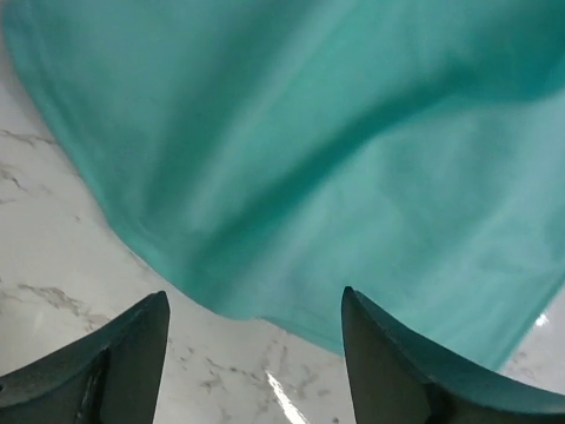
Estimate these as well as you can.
Work out whether the spot at <544, 61> or the spot at <139, 67> is the more distant one.
The spot at <544, 61>

What's the front-to-back distance from the spot at <153, 343> to the spot at <18, 148>, relative to the camera?
About 3.7 in

I'm checking: the spot at <12, 358> further than 4 in from the camera? Return a boolean.
True

